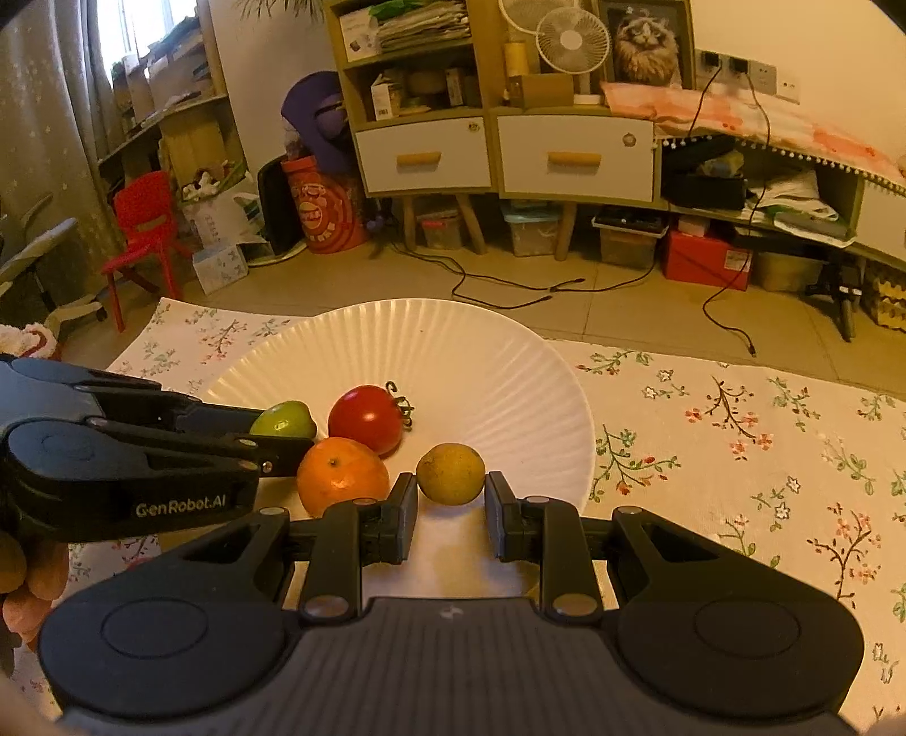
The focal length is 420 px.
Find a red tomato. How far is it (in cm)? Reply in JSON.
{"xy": [366, 415], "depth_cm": 19.8}
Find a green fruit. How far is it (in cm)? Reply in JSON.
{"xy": [451, 471], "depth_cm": 14.5}
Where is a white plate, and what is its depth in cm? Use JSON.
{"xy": [482, 384], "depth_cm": 21.8}
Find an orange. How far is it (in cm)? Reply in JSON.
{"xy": [338, 469], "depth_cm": 16.8}
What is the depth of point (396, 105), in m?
0.909
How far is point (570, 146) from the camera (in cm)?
79.9
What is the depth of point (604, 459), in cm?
19.6
